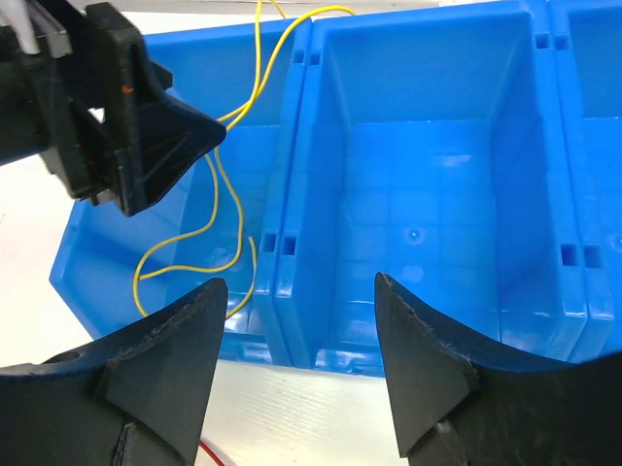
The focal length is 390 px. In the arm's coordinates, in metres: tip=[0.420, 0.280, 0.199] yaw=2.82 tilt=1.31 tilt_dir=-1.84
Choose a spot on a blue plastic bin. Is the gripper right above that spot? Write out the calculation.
Blue plastic bin: pixel (586, 26)
Where the gripper would land: (346, 340)
Gap right in the image ~ 0.177 m
Gap up in the image ~ 0.182 m
Image right, in the arm's axes = (cos(yaw), sin(yaw)) = (cos(2.82), sin(2.82)) = (-0.949, 0.316)
Image up, in the arm's axes = (-sin(yaw), cos(yaw)) = (-0.316, -0.949)
Move = gap right * image right + gap up * image up = 0.177 * (-0.949, 0.316) + 0.182 * (-0.316, -0.949) = (-0.225, -0.117) m
Target = tip + move = (0.420, 0.280) + (-0.225, -0.117) = (0.195, 0.163) m
Distance to move = sqrt((-0.225)**2 + (-0.117)**2) = 0.254 m
Lined up (within 0.02 m)? 0.254 >= 0.02, so no
